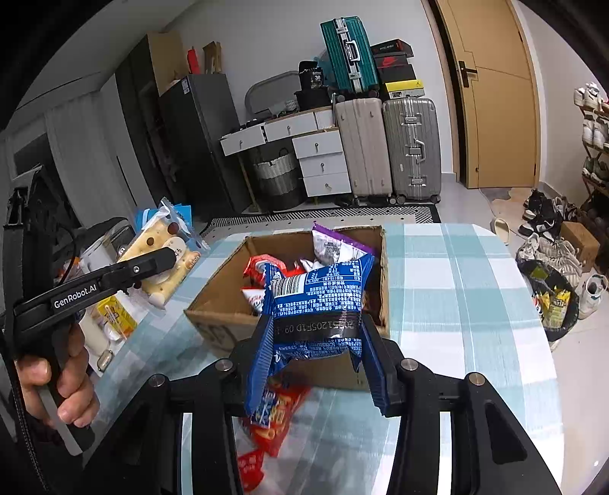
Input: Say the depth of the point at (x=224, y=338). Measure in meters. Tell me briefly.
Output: Close to 0.21 metres.
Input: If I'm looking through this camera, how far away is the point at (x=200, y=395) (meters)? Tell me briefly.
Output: That's 0.06 metres.
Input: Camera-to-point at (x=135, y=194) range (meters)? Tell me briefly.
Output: Somewhere near 2.30 metres.
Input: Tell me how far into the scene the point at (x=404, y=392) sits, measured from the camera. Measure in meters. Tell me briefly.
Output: 0.06 metres, roughly.
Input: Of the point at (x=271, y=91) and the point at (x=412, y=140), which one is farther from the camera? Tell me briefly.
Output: The point at (x=271, y=91), it's more distant.
